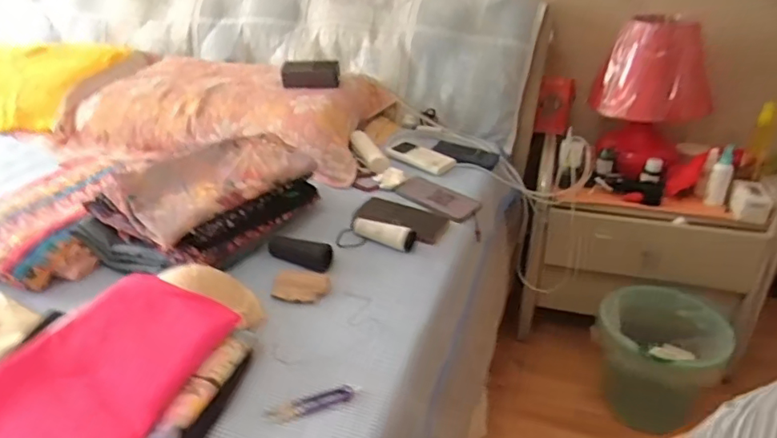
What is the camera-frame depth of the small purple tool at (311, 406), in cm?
61.9
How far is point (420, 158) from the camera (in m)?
1.159
